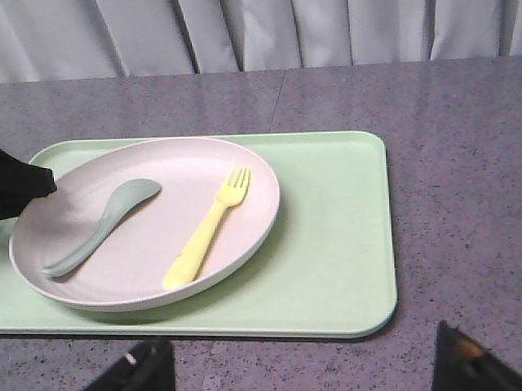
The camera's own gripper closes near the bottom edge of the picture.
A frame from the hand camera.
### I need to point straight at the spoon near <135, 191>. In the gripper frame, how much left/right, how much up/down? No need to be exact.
Go 15 cm to the left and 6 cm down.

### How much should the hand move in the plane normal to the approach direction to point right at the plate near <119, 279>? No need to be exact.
The sideways and vertical offset from the gripper's axis to the plate near <119, 279> is 14 cm to the left and 11 cm down.

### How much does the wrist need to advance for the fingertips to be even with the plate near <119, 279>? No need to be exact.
Around 27 cm forward.

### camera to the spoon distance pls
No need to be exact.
It's 48 cm away.

